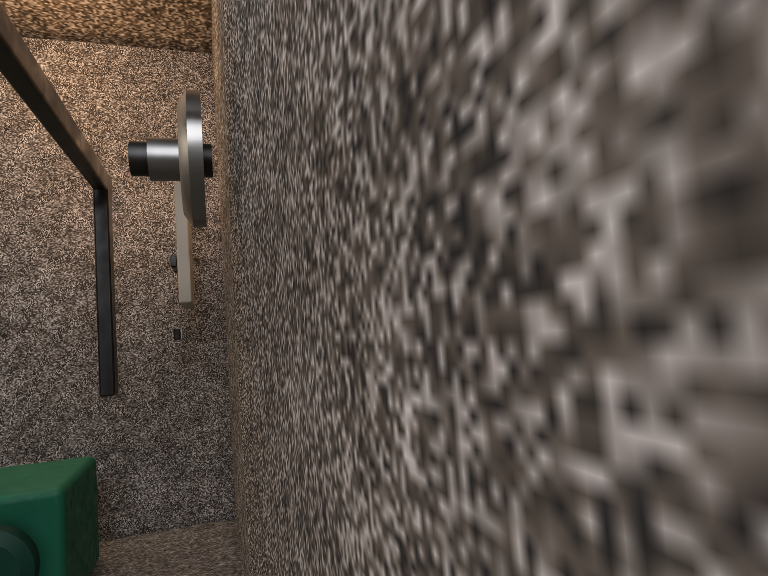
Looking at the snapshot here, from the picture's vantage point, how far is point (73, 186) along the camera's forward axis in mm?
2546

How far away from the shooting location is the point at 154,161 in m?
1.199

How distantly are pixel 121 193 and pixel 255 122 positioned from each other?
2208 millimetres

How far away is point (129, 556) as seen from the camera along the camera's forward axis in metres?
2.249

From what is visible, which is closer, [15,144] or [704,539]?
[704,539]

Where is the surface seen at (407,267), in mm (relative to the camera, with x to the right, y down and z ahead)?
(9, -8, 194)

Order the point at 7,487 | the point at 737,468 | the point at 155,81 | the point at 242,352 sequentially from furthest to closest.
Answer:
the point at 155,81 → the point at 7,487 → the point at 242,352 → the point at 737,468

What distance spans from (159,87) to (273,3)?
8.406 feet

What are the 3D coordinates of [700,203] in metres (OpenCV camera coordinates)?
(0.047, -0.012, 0.078)

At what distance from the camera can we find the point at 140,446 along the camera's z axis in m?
2.530

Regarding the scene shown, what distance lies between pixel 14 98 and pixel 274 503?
2676 mm

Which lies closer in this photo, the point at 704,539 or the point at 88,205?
the point at 704,539

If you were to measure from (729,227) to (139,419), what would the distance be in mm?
2825

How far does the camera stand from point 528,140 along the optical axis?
118mm

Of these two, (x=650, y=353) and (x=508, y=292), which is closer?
(x=650, y=353)

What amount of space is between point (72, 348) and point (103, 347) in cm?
80.4

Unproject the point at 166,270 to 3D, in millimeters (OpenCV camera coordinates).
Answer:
(-1084, -87, 2639)

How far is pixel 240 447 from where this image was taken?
171.5 centimetres

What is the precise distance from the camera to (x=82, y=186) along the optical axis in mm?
2558

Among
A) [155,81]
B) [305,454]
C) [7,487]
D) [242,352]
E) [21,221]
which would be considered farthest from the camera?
[155,81]

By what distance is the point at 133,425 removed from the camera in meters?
2.530

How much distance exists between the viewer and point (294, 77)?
40.7 cm

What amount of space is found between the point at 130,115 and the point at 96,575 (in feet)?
6.829
